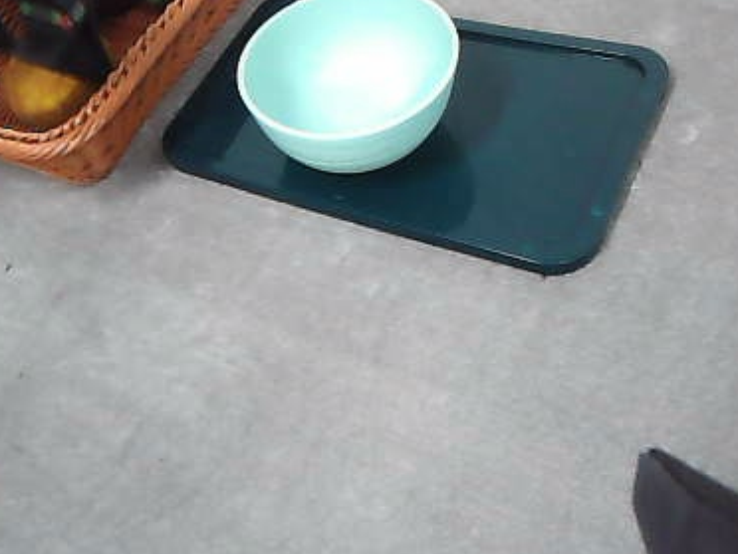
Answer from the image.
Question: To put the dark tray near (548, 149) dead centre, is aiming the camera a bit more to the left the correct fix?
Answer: no

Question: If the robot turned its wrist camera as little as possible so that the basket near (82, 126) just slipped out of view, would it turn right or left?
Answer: right

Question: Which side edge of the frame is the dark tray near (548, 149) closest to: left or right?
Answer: right

